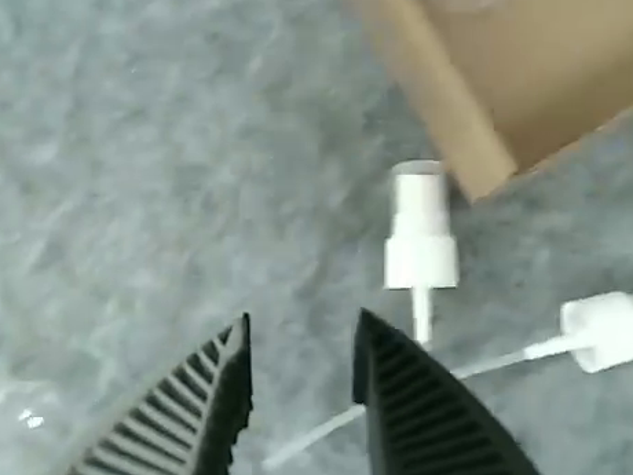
Q1. what is distance of the surface at x=174, y=331 to the camera
Measure in cm.
A1. 21.8 centimetres

Q2. I want to know how far the surface at x=39, y=37 is from the surface at x=29, y=194. Measure in cm.
A2. 6.0 centimetres

Q3. What's the depth of the surface at x=373, y=108 in this frame in cm?
A3. 22.3 centimetres

Q4. Estimate, in the real 3D scene, the distance from the surface at x=7, y=274 to the surface at x=174, y=331. Measure in cm.
A4. 6.6 centimetres

Q5. Tell me the distance between the camera and the surface at x=39, y=37. Measure in cm.
A5. 23.9 centimetres

Q6. What depth does the camera see the surface at x=7, y=274 at in cm?
A6. 22.7 centimetres

Q7. How far back from the lens is the surface at x=335, y=50 in cm?
A7. 22.7 centimetres

